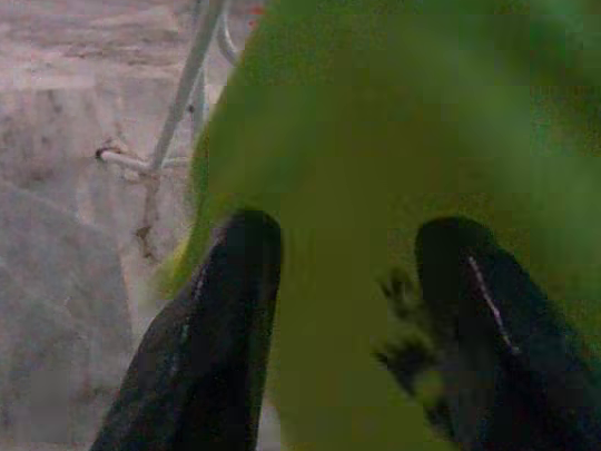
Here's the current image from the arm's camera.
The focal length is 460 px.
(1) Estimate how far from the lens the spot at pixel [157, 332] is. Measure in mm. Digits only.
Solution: 65
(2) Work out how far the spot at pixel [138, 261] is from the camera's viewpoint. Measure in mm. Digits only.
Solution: 922
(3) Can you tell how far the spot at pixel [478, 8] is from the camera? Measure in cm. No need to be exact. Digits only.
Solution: 9
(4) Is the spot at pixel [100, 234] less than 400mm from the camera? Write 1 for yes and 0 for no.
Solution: 0
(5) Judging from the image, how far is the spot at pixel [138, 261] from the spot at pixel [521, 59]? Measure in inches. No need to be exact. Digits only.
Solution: 36
